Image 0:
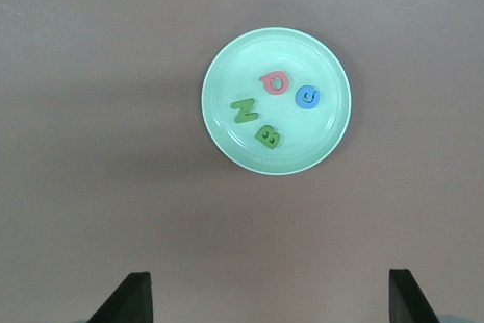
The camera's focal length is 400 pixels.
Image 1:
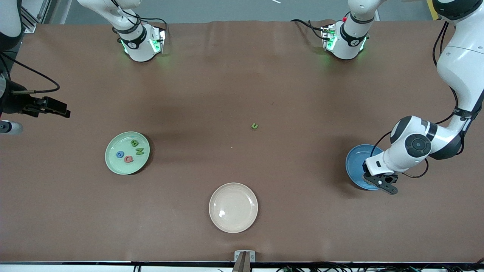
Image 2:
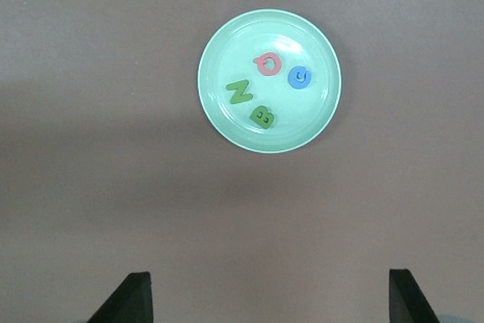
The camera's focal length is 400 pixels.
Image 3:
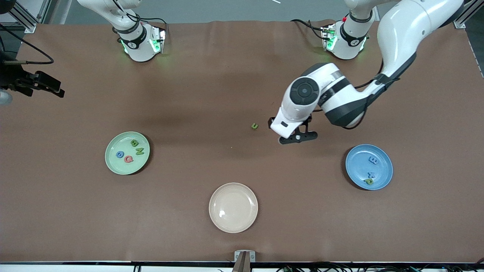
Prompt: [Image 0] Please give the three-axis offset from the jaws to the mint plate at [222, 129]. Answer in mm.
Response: 88 to the left, 16 up, 398 forward

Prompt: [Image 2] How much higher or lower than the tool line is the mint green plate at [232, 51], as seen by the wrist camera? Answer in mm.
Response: 124 up

